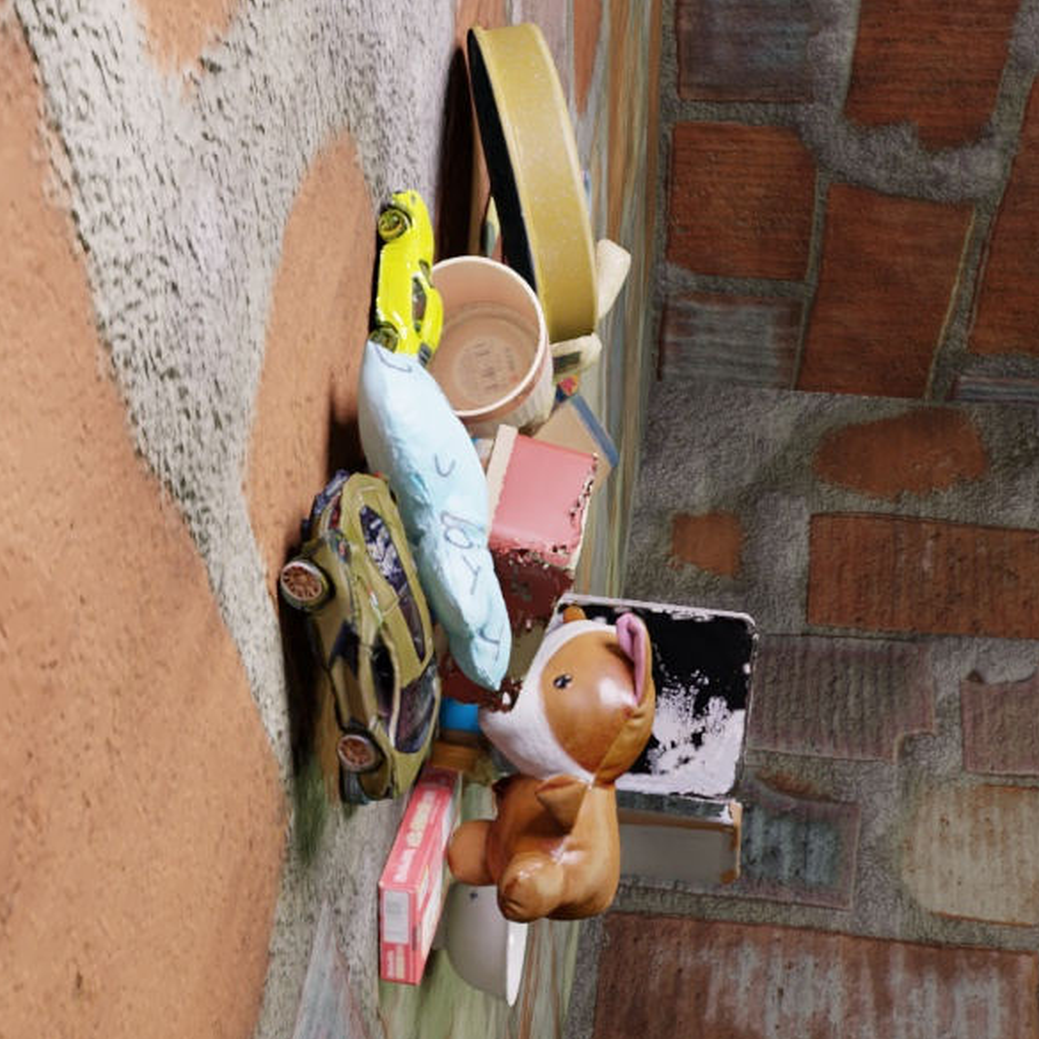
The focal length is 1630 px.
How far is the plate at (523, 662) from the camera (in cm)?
133.5
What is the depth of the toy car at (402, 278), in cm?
83.0
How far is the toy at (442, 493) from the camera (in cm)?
77.3
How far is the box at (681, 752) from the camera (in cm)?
116.0
